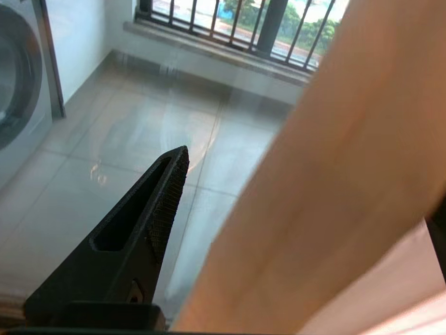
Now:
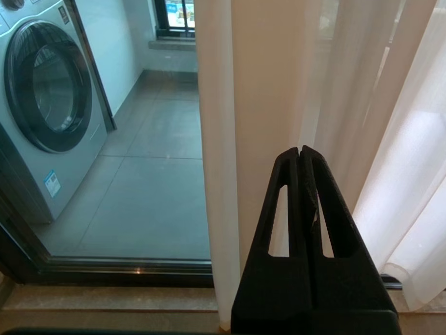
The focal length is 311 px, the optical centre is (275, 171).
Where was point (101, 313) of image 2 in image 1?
out of view
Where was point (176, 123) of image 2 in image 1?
[137, 125]
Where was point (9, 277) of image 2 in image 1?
out of view
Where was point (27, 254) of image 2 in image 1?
out of view
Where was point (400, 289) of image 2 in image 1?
out of view
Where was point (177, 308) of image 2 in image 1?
out of view
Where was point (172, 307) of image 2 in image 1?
out of view
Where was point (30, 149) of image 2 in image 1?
out of view
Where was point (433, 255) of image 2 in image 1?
out of view
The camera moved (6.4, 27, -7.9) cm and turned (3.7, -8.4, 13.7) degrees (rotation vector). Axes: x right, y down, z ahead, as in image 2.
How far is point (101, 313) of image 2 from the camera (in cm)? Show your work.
Match in image 1: out of view, so can't triangulate
Depth by eye ≈ 98.7 cm
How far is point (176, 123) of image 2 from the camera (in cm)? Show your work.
Match in image 1: (137, 125)
Lens distortion: small
With the camera's turn undone = (137, 125) rotated by (-3.7, 8.4, -13.7) degrees = (185, 174)
Disparity in y = 174 - 123 = 51 px
Pixels from centre = 174 - 171 = 3 px
Depth = (focal length × move down - pixels from centre × move ahead) / disparity = (311 × 27 - 3 × (-7.9)) / 51 = (8397 - (-23.7)) / 51 = 8420.7 / 51 = 165.1 cm
